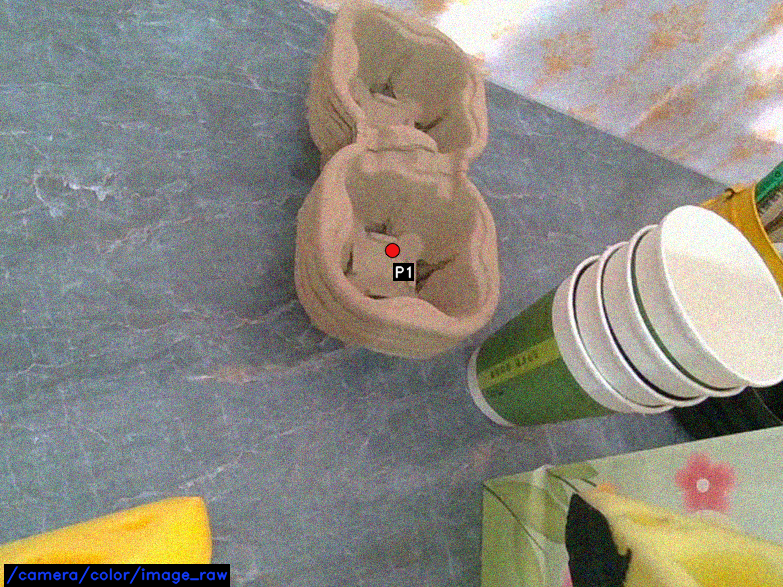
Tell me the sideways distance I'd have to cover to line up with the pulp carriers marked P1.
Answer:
Right: 0.4 centimetres.
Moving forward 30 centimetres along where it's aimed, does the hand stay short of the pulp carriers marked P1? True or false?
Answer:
False.
